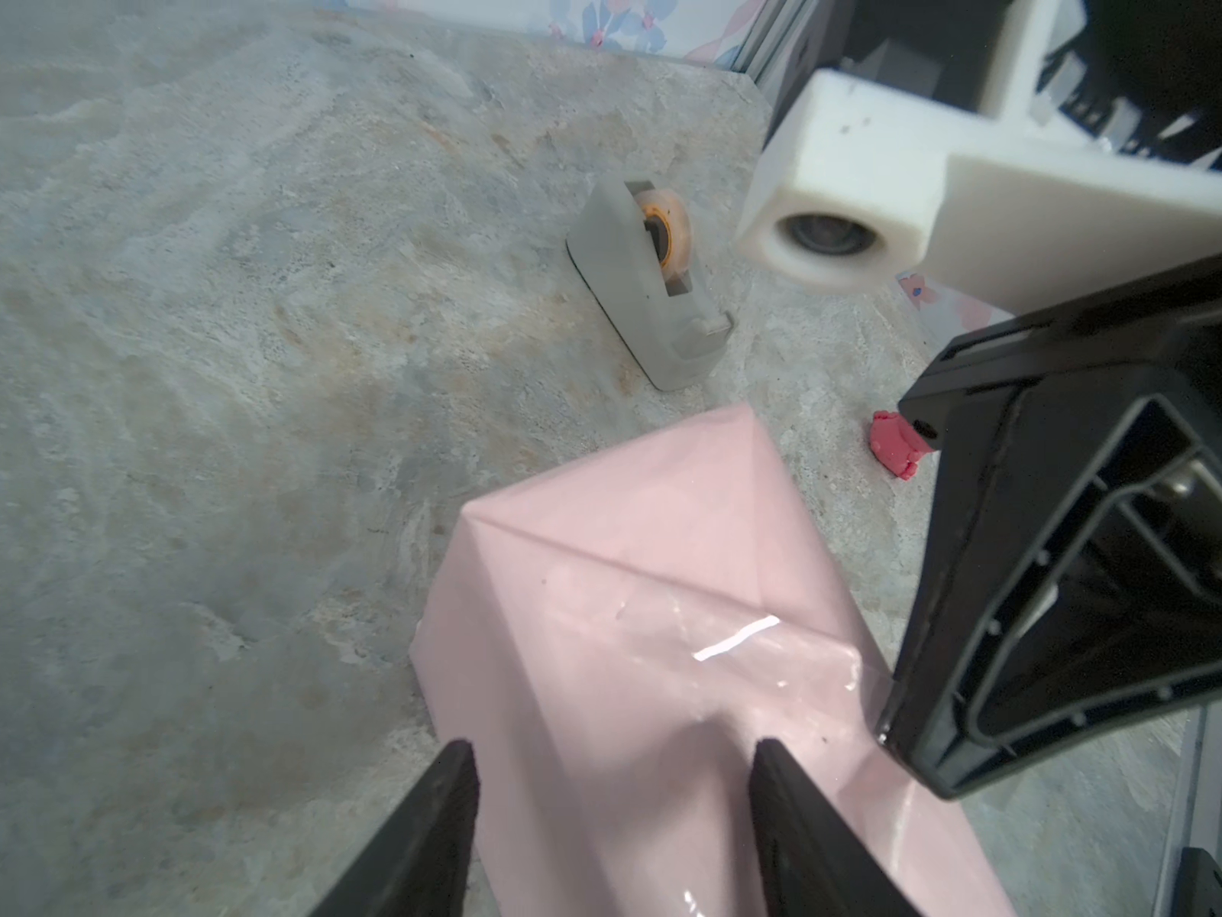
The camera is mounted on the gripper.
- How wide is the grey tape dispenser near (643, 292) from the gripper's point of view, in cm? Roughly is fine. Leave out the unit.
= 6
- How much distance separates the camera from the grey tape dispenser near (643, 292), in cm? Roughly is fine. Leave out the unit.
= 29
